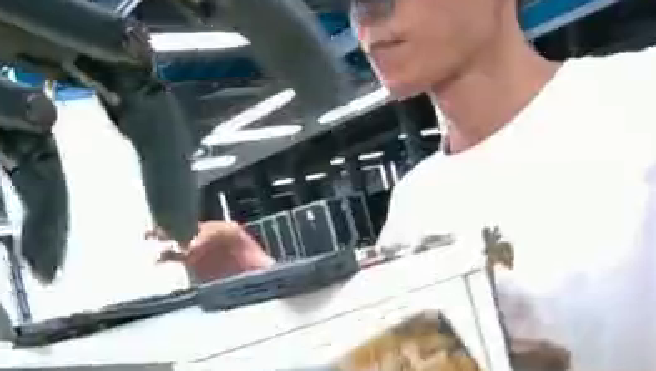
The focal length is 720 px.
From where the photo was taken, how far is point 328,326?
1.066 feet

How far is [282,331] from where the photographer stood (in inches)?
12.24

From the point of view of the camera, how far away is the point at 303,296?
0.32 metres

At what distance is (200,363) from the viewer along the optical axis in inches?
11.37

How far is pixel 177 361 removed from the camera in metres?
0.28

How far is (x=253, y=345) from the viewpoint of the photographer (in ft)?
0.99

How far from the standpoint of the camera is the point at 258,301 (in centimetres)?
31.1
